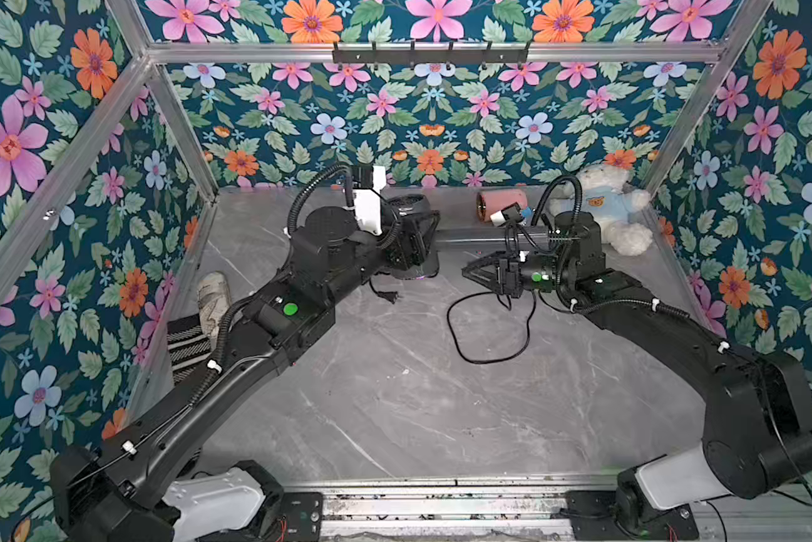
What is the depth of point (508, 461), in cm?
81.4
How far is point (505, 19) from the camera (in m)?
0.92
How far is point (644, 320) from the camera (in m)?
0.57
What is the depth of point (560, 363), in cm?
92.4
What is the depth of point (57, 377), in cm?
74.9
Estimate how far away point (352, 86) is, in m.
1.03
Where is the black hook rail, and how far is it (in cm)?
(413, 56), 93.4 cm
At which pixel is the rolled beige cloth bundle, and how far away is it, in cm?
(213, 291), 99.1 cm
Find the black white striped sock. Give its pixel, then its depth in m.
(179, 338), 0.950 m
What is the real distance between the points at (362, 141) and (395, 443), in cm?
70.0
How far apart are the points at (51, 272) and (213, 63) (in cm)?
52.1
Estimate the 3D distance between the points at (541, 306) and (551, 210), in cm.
26.3
